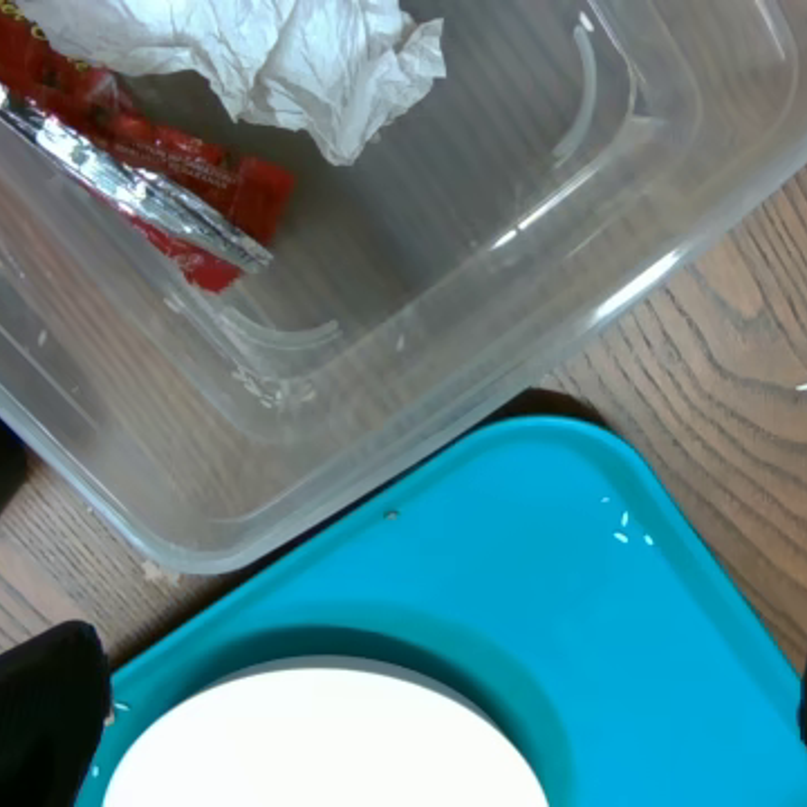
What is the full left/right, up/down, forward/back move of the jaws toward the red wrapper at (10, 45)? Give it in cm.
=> 12.3 left, 7.4 up and 15.2 forward
